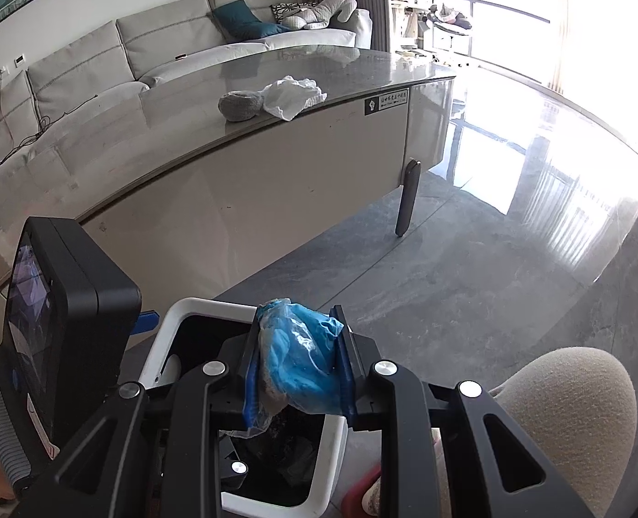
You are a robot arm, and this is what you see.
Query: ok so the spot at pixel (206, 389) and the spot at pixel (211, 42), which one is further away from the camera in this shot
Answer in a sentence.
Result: Measured from the camera, the farther of the spot at pixel (206, 389) and the spot at pixel (211, 42) is the spot at pixel (211, 42).
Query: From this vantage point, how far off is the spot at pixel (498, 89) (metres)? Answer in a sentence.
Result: The spot at pixel (498, 89) has a depth from the camera of 1.98 meters.
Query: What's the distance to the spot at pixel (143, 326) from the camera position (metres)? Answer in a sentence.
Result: The camera is separated from the spot at pixel (143, 326) by 0.19 meters.
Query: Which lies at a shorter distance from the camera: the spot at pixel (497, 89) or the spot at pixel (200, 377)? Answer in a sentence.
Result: Weighing the spot at pixel (497, 89) against the spot at pixel (200, 377) for camera distance, the nearer is the spot at pixel (200, 377).
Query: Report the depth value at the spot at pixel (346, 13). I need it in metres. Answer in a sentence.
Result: The spot at pixel (346, 13) lies at roughly 1.47 meters from the camera.
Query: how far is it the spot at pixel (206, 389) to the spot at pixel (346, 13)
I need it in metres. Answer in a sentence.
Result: A string stretched from the spot at pixel (206, 389) to the spot at pixel (346, 13) would measure 2.34 meters.
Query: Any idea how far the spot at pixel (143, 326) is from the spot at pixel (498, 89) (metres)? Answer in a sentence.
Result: A straight line from the spot at pixel (143, 326) to the spot at pixel (498, 89) would be 3.15 meters long.
